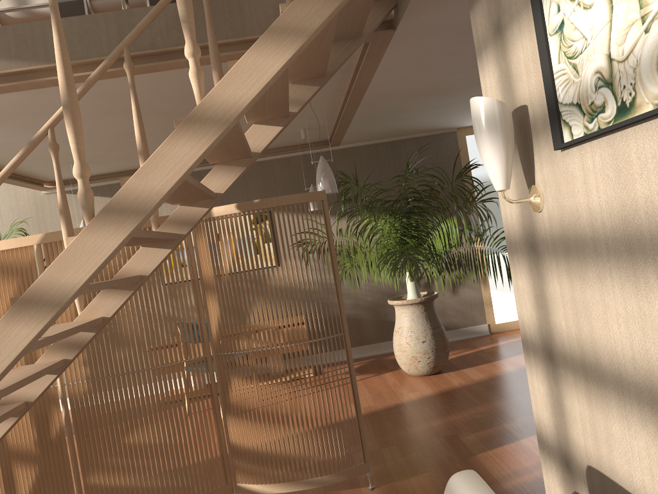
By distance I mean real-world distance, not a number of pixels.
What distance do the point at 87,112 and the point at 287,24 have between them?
2447mm

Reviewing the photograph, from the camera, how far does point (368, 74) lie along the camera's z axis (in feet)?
12.2

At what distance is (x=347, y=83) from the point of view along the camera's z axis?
4171 mm

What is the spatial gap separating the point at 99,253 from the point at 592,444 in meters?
1.59

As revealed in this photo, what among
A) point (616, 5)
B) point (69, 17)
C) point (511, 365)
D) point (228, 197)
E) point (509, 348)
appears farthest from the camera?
point (228, 197)

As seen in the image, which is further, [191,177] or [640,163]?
[191,177]

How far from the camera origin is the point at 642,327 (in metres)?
1.24

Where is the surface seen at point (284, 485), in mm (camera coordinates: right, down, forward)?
(-235, 1257, 3001)

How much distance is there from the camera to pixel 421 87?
170 inches

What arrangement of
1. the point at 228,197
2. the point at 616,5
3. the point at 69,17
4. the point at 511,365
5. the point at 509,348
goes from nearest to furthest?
1. the point at 616,5
2. the point at 69,17
3. the point at 511,365
4. the point at 509,348
5. the point at 228,197

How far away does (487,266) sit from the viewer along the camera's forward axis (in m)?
5.20

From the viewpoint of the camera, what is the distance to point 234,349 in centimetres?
303

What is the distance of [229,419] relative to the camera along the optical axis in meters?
3.10

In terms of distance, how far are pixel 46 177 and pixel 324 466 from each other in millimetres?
4499

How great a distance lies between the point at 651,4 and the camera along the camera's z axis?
1029 millimetres

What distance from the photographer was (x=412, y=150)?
21.4 ft

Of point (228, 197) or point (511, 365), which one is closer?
point (511, 365)

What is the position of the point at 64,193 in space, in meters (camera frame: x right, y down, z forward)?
(-1.29, -0.26, 2.77)

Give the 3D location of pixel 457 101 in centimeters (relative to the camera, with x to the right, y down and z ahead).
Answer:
(115, -129, 507)

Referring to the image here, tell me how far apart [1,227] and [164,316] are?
4238mm

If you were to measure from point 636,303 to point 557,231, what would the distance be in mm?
357

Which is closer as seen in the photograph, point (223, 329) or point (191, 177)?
point (191, 177)

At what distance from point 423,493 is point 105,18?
2.93 m
